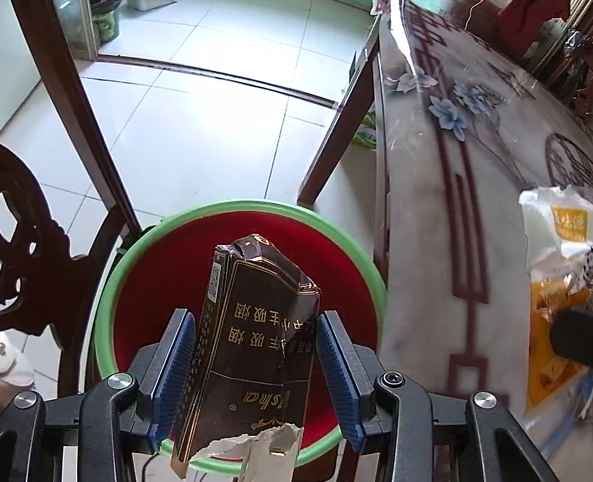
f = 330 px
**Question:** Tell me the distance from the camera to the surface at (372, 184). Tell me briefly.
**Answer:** It's roughly 4.1 ft from the lens.

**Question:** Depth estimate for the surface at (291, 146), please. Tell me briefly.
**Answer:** It's about 4.0 ft away.

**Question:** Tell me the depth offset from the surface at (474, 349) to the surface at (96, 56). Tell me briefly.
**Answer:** The surface at (96, 56) sits 3.2 ft further back.

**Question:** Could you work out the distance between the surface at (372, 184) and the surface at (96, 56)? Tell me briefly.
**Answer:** That's roughly 4.7 ft.

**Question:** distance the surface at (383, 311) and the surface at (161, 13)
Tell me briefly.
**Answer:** About 6.6 ft, straight-line.

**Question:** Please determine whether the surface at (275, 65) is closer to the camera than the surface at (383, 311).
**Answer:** no

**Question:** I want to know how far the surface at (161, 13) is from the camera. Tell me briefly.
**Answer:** I'd estimate 4.8 ft.

